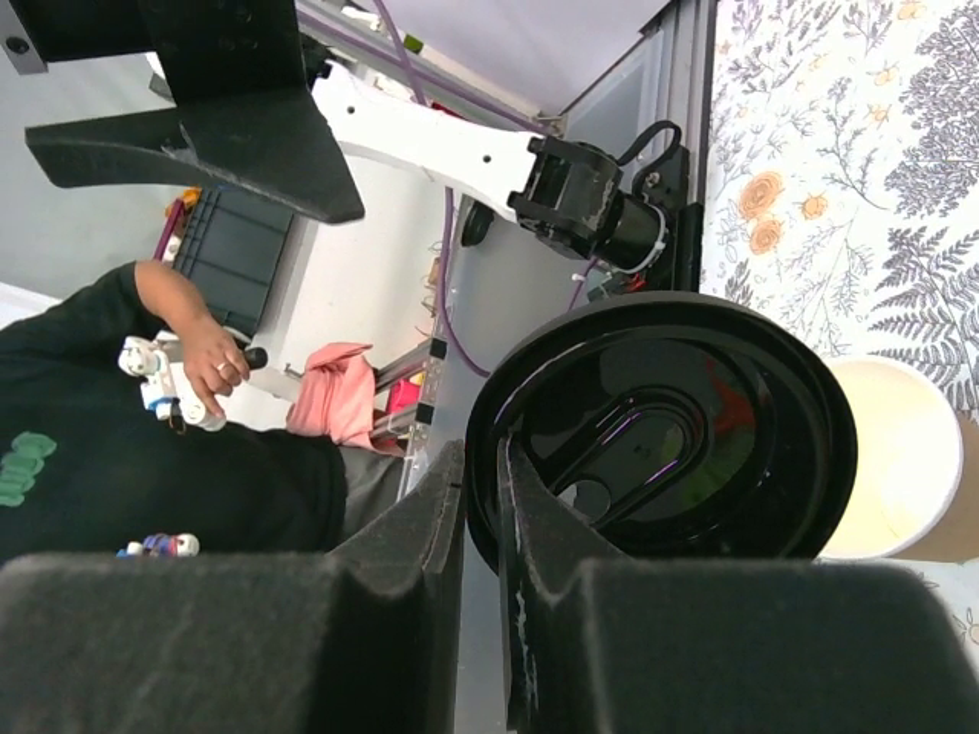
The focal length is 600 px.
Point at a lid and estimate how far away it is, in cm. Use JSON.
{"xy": [670, 413], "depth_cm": 14.8}
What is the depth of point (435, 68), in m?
0.75
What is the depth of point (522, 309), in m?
0.76
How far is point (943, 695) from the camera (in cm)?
3.0
